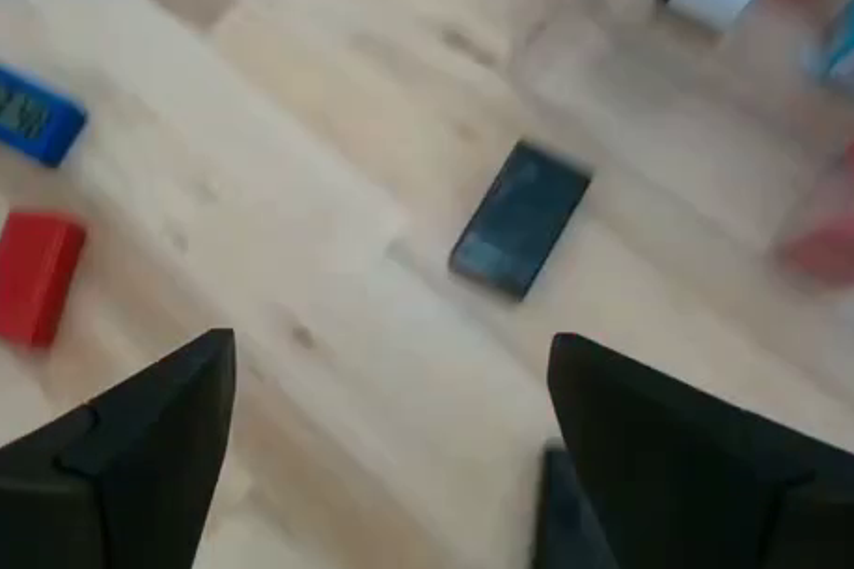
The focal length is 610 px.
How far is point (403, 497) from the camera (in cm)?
24.6
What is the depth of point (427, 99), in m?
0.290
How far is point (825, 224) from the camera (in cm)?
22.2
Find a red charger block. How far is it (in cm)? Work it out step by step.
Location: (25, 293)
Endpoints: (9, 340), (49, 214)
Span in pixels = √((49 - 9)² + (340 - 214)²) = 132 px
Real span ≈ 6.0 cm
Depth = focal length × real span / span in pixels = 610 × 6.0 / 132 = 27.7 cm
